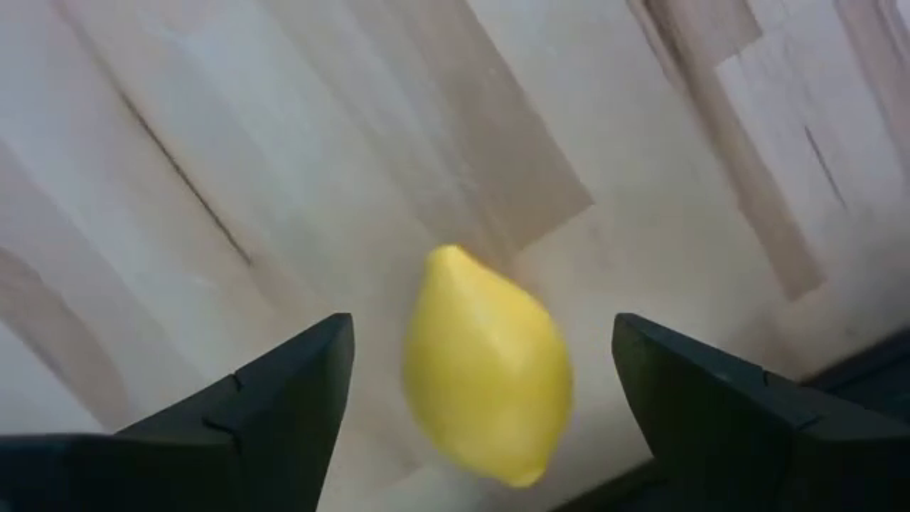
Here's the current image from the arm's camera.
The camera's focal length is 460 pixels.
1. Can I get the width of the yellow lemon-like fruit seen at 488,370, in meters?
0.044 m
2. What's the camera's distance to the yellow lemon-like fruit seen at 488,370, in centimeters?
10.5 cm
